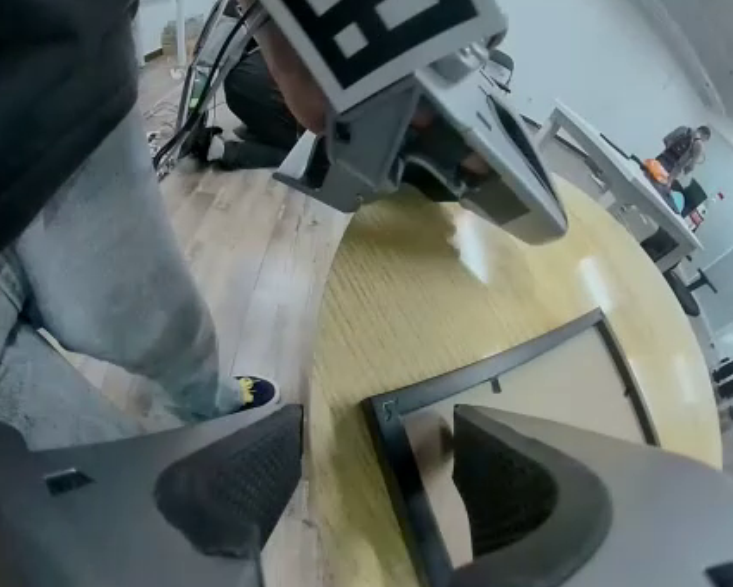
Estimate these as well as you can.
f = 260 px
Is point [292, 321] more than 40 centimetres from where the picture was taken?
A: Yes
B: No
A
What's the depth of point [525, 113] in this frame?
A: 642 centimetres
B: 1252 centimetres
C: 330 centimetres
C
Point [570, 87] nearer to the lens than point [235, 266]?
A: No
B: Yes
A
does point [195, 168] sit further than 250 centimetres away from the lens
A: Yes
B: No
B
How far is point [570, 87] located from point [525, 113]?
A: 122 centimetres
B: 87 centimetres
C: 61 centimetres
B
Distance of point [538, 104] from camera < 200 centimetres?
A: No
B: Yes
A
i need the depth for point [526, 71]
A: 274 centimetres
B: 140 centimetres
C: 71 centimetres
A
